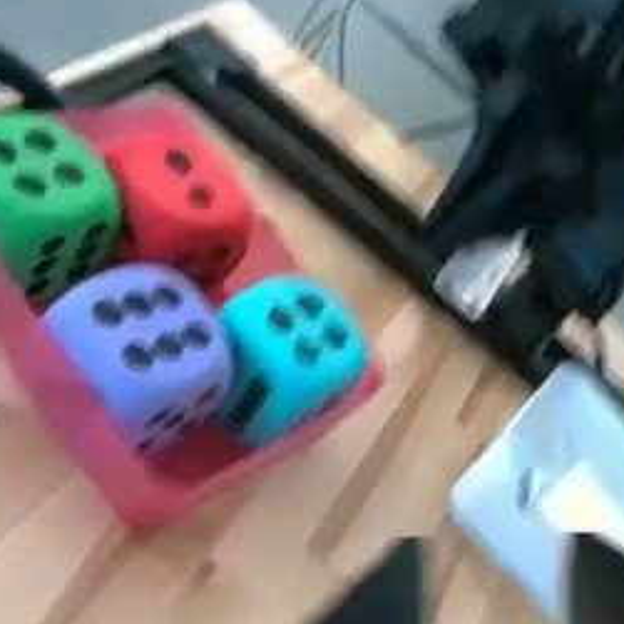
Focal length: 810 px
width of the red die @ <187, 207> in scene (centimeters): 7.9
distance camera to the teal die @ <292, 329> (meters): 0.488
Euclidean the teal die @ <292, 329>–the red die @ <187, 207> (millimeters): 99
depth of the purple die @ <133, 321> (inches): 16.8
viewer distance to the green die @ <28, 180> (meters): 0.440
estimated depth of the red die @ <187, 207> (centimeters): 49.1
